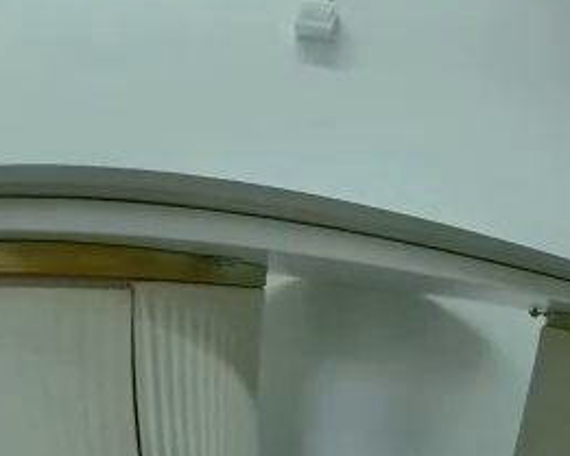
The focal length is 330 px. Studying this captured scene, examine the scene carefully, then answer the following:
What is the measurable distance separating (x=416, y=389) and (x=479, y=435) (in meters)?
0.212

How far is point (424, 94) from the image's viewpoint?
2.451ft

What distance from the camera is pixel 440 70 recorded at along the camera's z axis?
75.5 centimetres

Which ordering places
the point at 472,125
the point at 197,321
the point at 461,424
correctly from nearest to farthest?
the point at 197,321 → the point at 461,424 → the point at 472,125

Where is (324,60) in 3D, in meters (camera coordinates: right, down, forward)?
(0.070, -0.391, 0.796)

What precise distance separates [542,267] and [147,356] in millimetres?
277

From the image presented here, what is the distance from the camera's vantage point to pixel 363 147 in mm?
741

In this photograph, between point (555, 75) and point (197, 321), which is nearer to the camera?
point (197, 321)

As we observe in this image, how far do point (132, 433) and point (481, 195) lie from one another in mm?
758

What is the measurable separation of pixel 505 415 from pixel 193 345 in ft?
2.416

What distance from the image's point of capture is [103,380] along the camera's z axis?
214mm

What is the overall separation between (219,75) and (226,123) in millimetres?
128

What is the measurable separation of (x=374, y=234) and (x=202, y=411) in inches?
8.46

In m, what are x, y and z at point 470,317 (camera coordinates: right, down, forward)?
(0.401, 0.177, 0.629)

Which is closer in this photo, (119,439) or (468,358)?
(119,439)

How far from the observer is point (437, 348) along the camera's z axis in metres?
0.627

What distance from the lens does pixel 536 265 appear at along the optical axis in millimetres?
164

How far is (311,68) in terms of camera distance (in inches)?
31.32

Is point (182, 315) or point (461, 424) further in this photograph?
point (461, 424)

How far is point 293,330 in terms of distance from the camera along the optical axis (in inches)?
26.91

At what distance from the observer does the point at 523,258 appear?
0.536 feet

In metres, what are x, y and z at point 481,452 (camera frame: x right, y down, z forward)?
(0.450, 0.516, 0.554)

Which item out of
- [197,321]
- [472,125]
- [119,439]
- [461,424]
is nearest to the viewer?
[119,439]
